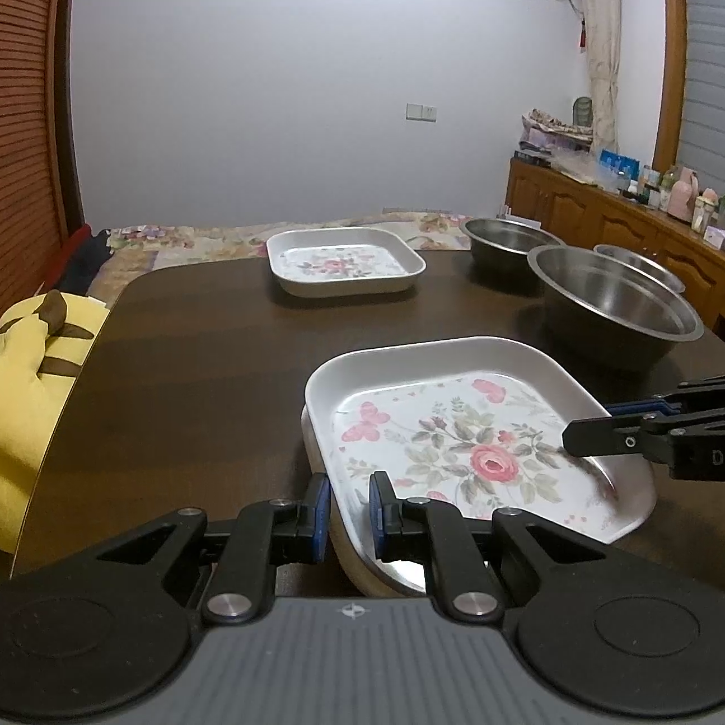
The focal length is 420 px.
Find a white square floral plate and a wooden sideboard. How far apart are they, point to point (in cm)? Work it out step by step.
White square floral plate: at (322, 261), depth ≈ 42.0 cm
Wooden sideboard: at (636, 228), depth ≈ 127.4 cm
Gap across the image ≈ 121.5 cm
Depth gap = 127.4 − 42.0 = 85.4 cm
Total distance = √(gap across the image² + depth gap²) = √(121.5² + 85.4²) = 148.5 cm
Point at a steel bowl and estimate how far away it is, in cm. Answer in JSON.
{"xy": [627, 337], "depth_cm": 24.8}
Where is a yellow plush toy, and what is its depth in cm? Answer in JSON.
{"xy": [5, 410], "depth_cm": 30.0}
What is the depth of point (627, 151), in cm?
155.9
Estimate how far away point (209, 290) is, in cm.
37.0
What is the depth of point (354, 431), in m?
0.193
